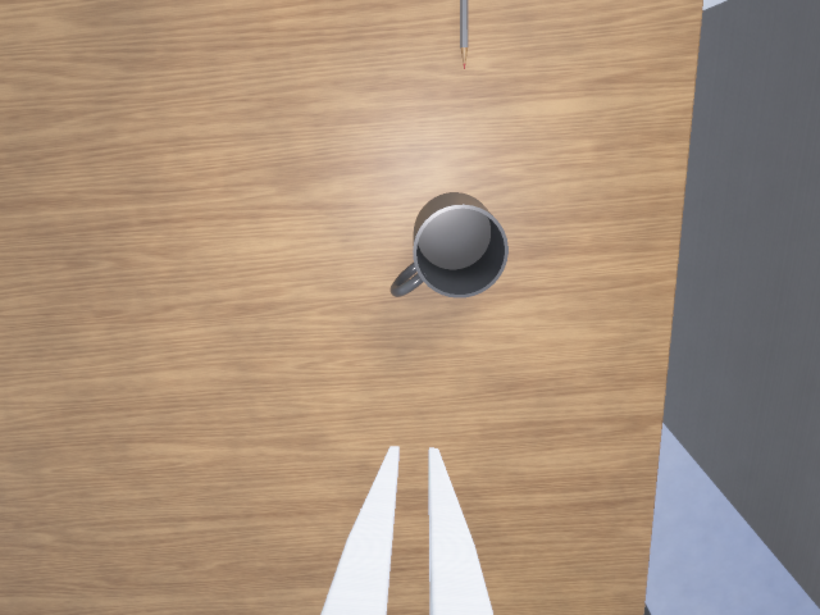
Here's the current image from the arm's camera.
<question>With respect to the gripper, is the pencil located on the left or on the right?</question>
<answer>Right</answer>
<question>How far sideways must you move the gripper to be aligned with the mug in millimeters?</question>
<answer>34 millimetres to the right</answer>
<question>is the spot at <581, 109> more right than the gripper fingers
Write 1 for yes and 0 for no.</question>
<answer>1</answer>
<question>Along the direction of approach, how far does the mug lie ahead of the tips in millimeters?</question>
<answer>Roughly 336 millimetres</answer>
<question>Do we move right or left to line up with the spot at <519, 342>?</question>
<answer>Right</answer>
<question>Tell me the sideways distance I'd have to cover to line up with the spot at <429, 265>. Use millimeters.</question>
<answer>9 millimetres to the right</answer>
<question>Quick one: in the hand's frame, is the mug up or down from the tool line, and how far in millimeters?</question>
<answer>5 millimetres up</answer>
